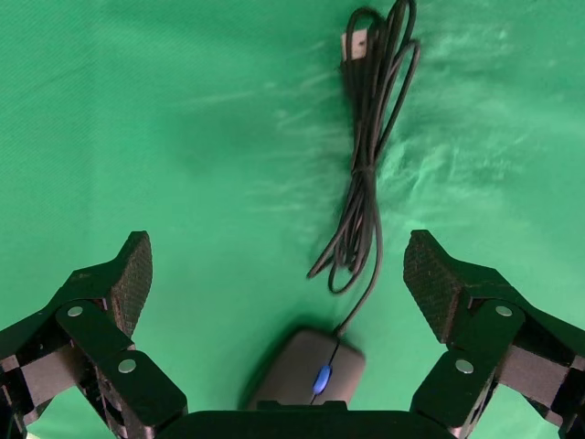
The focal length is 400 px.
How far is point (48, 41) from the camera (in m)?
0.20
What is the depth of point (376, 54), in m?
0.20
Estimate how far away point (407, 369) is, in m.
0.27
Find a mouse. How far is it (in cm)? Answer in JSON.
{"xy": [312, 369], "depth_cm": 25.7}
